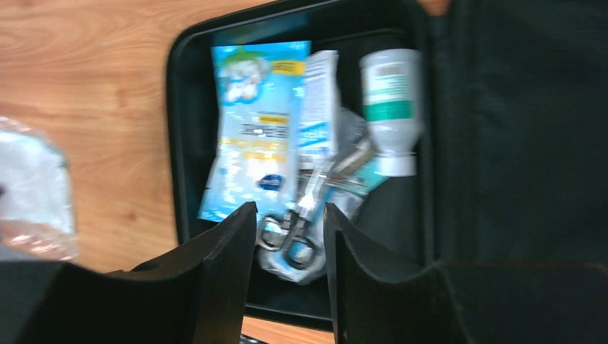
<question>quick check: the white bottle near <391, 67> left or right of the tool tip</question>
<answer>Right.</answer>
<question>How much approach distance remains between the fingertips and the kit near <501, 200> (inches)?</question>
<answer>2.4 in.</answer>
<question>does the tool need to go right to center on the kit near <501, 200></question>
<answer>Yep.</answer>
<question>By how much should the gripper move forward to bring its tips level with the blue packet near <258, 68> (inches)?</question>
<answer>6.9 in.</answer>
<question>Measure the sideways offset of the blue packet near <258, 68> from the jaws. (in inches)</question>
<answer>1.4 in left.</answer>
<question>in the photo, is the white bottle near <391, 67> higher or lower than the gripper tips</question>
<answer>Higher.</answer>
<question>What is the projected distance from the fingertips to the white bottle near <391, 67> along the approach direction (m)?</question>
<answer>0.133 m.</answer>
